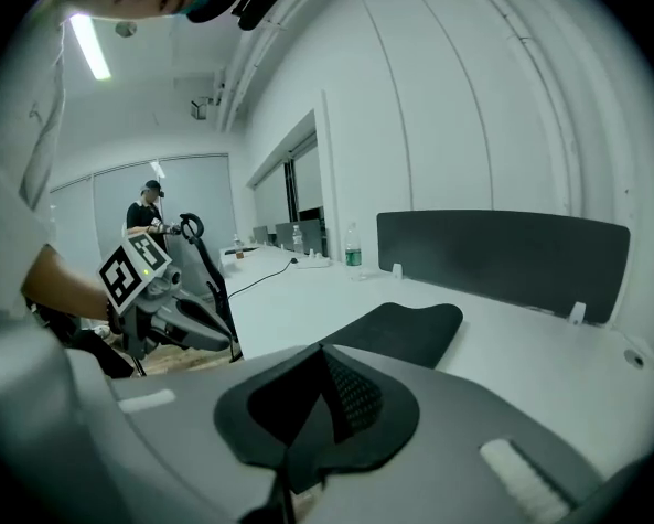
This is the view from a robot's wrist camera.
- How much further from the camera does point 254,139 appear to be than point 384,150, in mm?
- approx. 1181 millimeters
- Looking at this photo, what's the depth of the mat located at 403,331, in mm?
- approx. 304 millimeters
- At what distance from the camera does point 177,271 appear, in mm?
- approx. 183 millimeters
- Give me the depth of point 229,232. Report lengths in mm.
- approx. 2414 millimeters
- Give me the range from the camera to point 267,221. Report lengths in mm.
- approx. 2256 millimeters
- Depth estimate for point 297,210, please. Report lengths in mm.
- approx. 1642 millimeters
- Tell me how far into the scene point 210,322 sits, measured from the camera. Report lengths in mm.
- approx. 209 millimeters
